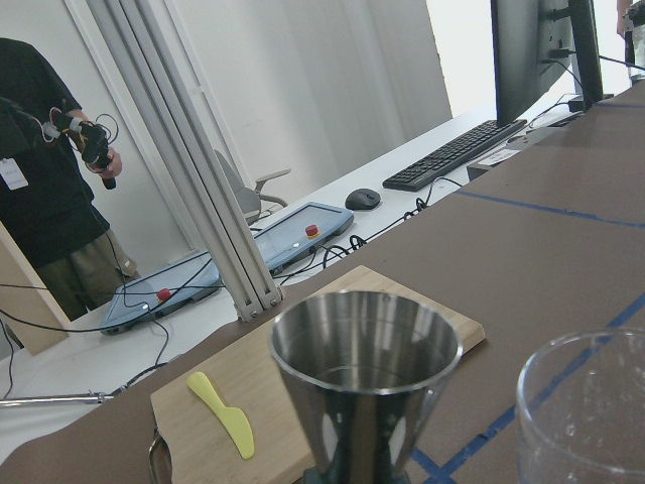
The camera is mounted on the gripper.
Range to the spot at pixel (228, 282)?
Close to 25.5in.
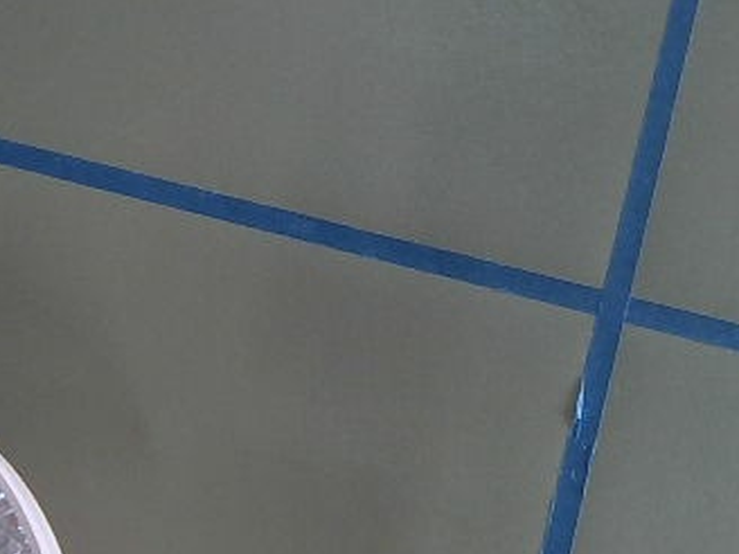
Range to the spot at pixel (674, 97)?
Close to 16.1in.
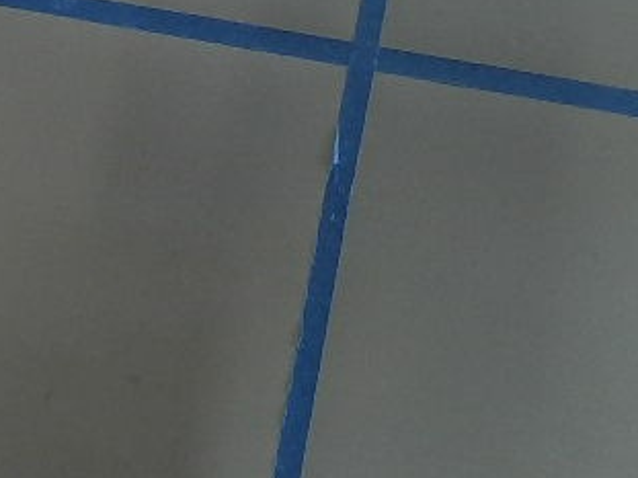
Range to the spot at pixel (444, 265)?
Close to 14.6in.
